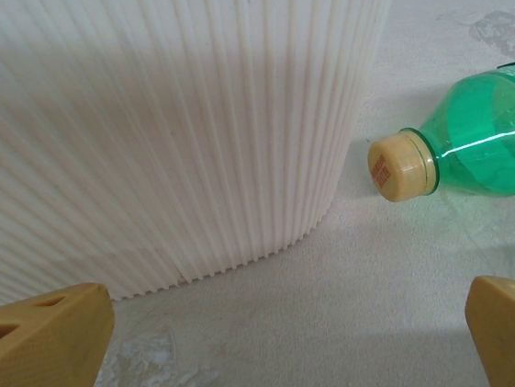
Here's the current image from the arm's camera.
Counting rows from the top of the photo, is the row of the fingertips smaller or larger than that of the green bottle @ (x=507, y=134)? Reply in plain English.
The row number is larger for the fingertips.

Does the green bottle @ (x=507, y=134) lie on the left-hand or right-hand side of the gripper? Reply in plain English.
Right, that's it.

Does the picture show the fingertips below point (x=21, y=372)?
No.

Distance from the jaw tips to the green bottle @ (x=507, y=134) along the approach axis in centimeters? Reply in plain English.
I'd say 7.2 centimetres.

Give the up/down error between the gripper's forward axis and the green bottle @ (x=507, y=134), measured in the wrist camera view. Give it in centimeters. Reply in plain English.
It's 1.7 centimetres up.

